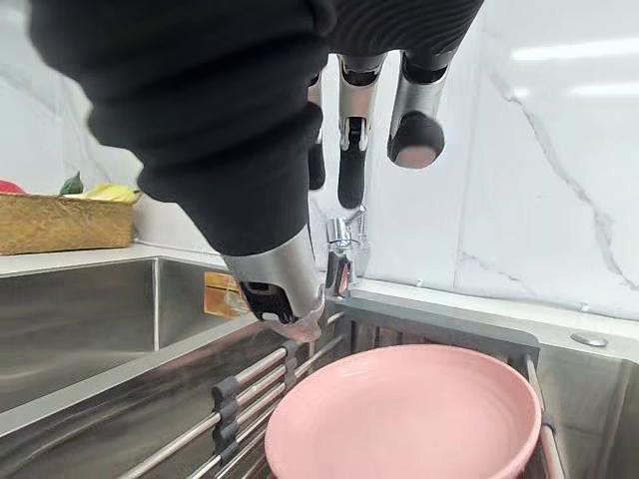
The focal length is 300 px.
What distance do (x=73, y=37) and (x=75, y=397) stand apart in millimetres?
180

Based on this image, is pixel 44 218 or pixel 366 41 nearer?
pixel 366 41

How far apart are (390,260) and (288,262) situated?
39.8cm

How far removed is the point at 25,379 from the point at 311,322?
57.6 cm

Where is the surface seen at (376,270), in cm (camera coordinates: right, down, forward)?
(9.9, 3.2, 46.2)

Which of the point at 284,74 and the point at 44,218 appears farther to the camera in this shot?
the point at 44,218

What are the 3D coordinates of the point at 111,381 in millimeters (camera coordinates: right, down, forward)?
(-115, 76, 171)

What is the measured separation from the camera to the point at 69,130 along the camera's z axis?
0.725 meters

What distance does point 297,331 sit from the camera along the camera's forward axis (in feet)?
0.306

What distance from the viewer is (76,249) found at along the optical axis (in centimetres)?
58.9

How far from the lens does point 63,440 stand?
0.477ft

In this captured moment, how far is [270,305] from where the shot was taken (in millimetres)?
81

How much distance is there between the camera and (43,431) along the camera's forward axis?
5.39 inches

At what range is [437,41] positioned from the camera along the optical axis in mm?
71

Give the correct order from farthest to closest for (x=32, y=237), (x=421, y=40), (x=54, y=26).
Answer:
1. (x=32, y=237)
2. (x=421, y=40)
3. (x=54, y=26)

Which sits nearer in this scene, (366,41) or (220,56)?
(220,56)

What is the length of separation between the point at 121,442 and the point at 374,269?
0.365 m

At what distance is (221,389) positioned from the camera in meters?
0.187

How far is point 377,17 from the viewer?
0.064 meters

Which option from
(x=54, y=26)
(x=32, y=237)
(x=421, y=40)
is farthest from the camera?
(x=32, y=237)

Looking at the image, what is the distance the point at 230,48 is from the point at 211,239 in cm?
3.8

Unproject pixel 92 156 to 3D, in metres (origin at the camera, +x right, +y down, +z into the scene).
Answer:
(-0.526, -0.225, 0.715)

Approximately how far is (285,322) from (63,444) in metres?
0.151
